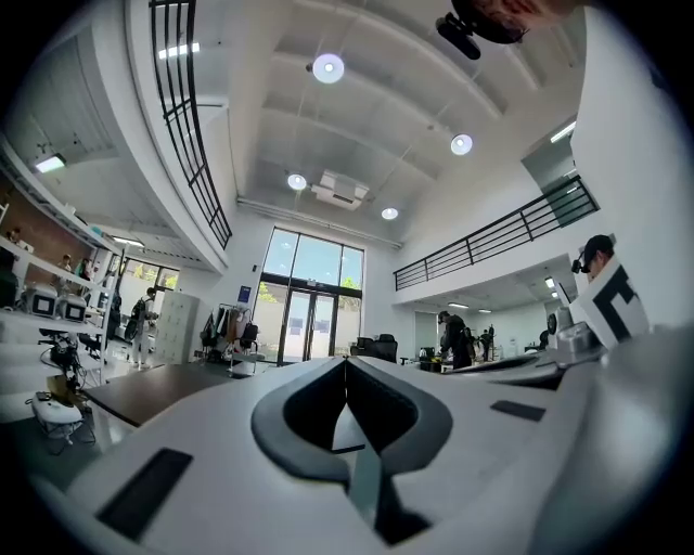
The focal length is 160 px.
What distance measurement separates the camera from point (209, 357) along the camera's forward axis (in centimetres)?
321.6

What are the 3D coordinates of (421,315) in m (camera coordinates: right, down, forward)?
(3.261, 1.746, 6.627)

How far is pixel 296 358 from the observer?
15.286 feet

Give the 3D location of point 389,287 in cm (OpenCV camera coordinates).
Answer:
(174.1, 47.6, 636.8)

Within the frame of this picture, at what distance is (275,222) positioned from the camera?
534.4 cm

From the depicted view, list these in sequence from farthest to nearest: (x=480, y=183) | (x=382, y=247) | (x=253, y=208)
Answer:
(x=382, y=247)
(x=253, y=208)
(x=480, y=183)

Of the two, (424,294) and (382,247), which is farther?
(382,247)

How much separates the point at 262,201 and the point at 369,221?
13.752 feet

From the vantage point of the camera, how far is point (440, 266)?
4.629m

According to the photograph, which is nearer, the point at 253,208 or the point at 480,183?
the point at 480,183

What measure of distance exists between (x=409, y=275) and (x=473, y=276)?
2.460m

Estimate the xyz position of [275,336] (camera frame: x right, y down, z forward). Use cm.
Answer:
(-213.3, 185.5, 459.7)

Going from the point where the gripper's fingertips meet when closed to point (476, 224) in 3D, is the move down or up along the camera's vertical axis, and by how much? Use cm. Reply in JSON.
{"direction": "up", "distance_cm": 142.7}

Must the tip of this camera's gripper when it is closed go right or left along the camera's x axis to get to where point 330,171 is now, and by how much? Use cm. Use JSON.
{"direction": "left", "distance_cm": 47.2}

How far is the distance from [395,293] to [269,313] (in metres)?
4.618

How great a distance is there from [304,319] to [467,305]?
6301mm

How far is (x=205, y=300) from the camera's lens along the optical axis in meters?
3.713

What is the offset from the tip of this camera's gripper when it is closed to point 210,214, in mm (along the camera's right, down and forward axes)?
(-3172, -1505, 2948)

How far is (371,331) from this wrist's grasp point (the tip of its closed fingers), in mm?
5833

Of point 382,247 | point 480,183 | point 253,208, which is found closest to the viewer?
point 480,183

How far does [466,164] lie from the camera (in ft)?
12.749

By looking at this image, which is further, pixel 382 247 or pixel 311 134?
pixel 382 247

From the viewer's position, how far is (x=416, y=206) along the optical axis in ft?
19.474

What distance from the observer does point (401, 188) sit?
5.391 meters

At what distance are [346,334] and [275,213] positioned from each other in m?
4.821

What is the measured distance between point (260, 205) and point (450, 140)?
6.344 m

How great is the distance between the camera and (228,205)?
403.4 cm
